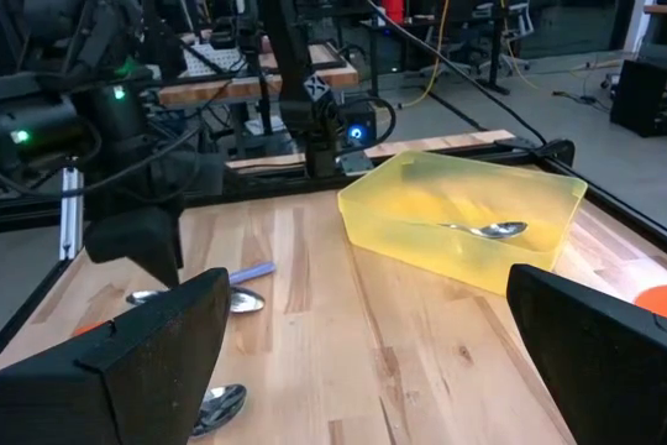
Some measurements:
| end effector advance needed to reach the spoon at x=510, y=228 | 36.2 centimeters. |
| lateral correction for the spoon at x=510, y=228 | Right. |
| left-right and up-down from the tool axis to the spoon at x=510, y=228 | Right by 19.5 centimeters; down by 12.4 centimeters. |
